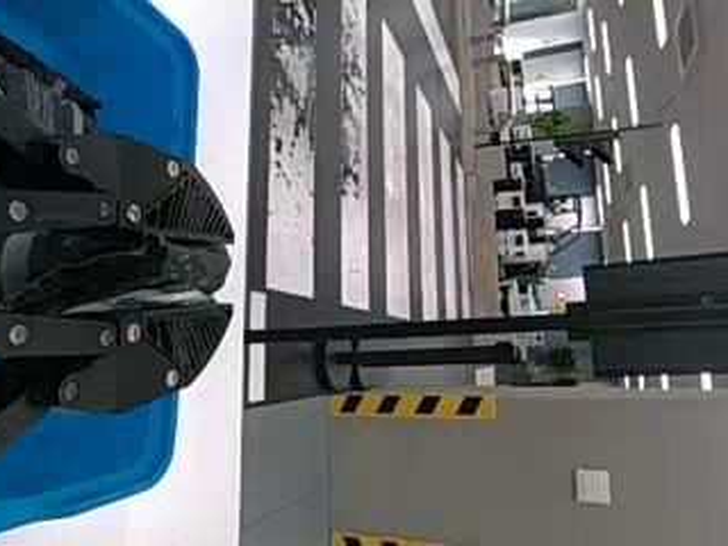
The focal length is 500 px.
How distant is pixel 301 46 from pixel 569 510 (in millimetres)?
2391

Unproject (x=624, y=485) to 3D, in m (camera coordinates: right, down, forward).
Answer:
(1.030, 0.842, 1.895)

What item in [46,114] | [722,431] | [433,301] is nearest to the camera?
[46,114]

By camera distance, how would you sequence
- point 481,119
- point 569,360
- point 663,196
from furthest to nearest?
point 569,360 → point 481,119 → point 663,196

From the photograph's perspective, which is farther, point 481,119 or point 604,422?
point 481,119

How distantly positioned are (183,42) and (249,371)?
1578 mm

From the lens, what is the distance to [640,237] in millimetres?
7288

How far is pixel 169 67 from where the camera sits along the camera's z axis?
37.4 centimetres

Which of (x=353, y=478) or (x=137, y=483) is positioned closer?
(x=137, y=483)

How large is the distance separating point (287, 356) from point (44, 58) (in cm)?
182.2

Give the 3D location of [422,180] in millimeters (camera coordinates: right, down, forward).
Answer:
(531, -837, 4463)

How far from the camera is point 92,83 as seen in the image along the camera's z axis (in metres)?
0.370

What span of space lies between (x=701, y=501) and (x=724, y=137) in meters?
3.971

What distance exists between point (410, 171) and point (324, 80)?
1.650 metres

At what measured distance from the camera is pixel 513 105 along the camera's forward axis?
7.882m

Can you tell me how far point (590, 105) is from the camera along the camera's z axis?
735.5cm

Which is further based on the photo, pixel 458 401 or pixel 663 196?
pixel 663 196

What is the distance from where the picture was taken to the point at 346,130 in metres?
2.862

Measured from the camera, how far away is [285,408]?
2025 mm

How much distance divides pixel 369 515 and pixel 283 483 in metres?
0.506

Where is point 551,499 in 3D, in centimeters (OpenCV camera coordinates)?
(76.9, 92.7, 198.0)

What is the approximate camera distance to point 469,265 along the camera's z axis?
6.655 metres

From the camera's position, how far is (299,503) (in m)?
2.073
